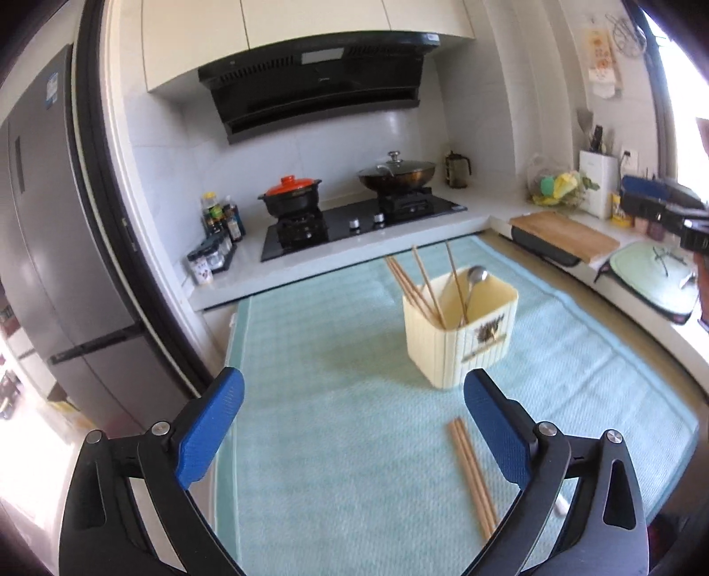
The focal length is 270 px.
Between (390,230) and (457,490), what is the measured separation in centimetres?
74.3

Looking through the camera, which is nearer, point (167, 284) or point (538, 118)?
point (167, 284)

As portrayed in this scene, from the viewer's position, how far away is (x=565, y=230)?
0.59 m

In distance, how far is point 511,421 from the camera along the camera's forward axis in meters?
0.07

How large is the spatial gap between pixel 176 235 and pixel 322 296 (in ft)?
1.75

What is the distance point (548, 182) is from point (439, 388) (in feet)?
2.89

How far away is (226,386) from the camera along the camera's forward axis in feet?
0.31

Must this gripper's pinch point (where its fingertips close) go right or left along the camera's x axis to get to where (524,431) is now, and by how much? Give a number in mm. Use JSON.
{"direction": "right", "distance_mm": 53}

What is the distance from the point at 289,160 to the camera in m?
1.12

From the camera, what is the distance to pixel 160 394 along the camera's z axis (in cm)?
79.9

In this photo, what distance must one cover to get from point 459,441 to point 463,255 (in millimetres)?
558

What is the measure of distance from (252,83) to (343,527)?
48.94 inches

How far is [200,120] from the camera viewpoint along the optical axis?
0.92m

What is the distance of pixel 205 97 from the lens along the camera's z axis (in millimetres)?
872

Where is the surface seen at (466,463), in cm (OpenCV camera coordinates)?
(14.7, 21.9, 28.1)

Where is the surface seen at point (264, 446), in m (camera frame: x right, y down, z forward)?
(-0.136, 0.237, 0.361)

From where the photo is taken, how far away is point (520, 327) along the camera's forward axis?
1.514 feet

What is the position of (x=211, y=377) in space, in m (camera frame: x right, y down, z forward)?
(-0.469, 0.280, 0.795)

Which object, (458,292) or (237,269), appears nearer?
(458,292)

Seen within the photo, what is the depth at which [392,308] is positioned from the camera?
0.61 meters

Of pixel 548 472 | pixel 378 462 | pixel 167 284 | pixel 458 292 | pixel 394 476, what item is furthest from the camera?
pixel 167 284

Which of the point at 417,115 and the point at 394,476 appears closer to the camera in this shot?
the point at 394,476

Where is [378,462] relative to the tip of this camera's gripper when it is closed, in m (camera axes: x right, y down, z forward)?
(0.035, 0.192, 0.186)

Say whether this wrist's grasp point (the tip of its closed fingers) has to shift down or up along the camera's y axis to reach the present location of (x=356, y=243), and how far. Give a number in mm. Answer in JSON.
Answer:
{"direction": "up", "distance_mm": 185}

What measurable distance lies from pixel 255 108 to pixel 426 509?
125.6 centimetres

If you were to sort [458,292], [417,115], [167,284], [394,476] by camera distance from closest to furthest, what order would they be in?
[394,476]
[458,292]
[167,284]
[417,115]

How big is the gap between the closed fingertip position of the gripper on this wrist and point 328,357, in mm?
393
